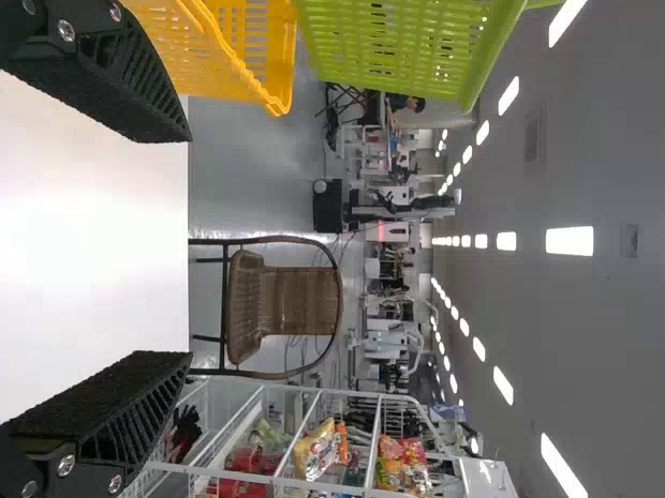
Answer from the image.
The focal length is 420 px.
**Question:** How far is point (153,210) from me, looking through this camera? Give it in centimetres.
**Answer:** 57 centimetres

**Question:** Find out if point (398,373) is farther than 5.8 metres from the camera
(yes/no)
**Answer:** yes

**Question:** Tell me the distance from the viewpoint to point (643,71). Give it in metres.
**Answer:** 3.02 metres

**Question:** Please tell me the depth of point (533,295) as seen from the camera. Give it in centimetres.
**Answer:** 539 centimetres

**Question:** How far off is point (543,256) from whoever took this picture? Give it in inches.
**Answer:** 199 inches

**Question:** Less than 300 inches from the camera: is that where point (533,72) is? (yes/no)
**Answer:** yes

